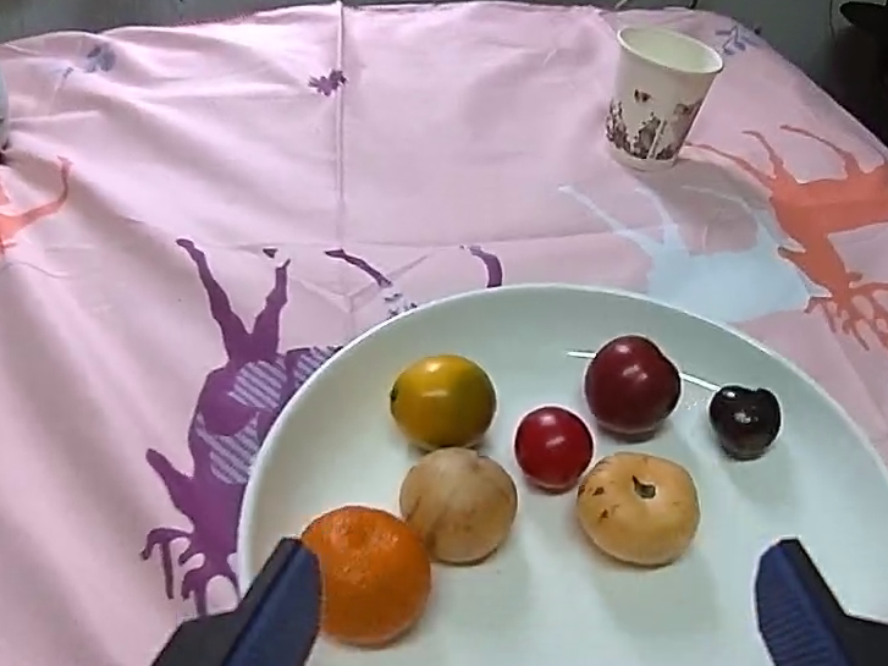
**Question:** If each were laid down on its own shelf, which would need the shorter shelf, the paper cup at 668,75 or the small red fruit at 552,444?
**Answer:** the small red fruit

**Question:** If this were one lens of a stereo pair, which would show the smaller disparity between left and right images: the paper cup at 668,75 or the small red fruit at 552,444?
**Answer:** the paper cup

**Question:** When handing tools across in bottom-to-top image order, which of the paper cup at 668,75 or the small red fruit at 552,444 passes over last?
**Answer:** the paper cup

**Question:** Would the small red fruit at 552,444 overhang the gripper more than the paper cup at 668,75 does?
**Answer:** no

